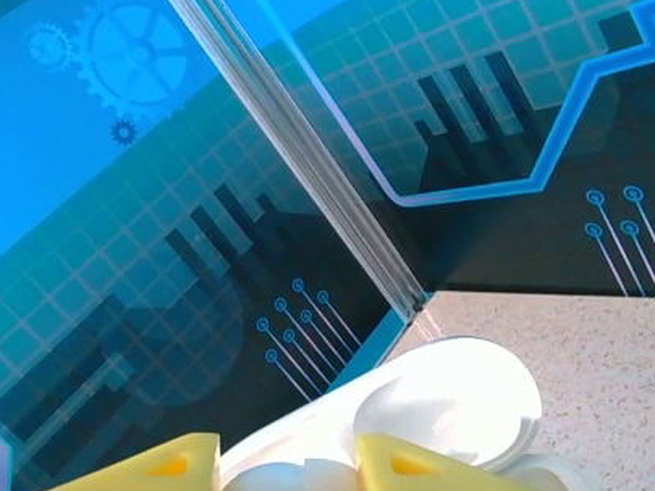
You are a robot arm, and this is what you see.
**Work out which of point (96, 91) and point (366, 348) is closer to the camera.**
Point (96, 91)

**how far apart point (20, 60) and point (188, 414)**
446 mm

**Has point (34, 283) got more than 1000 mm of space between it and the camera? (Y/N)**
N

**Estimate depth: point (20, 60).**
652 mm

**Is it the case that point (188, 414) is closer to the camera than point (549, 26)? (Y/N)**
N

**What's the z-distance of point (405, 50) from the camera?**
650 mm

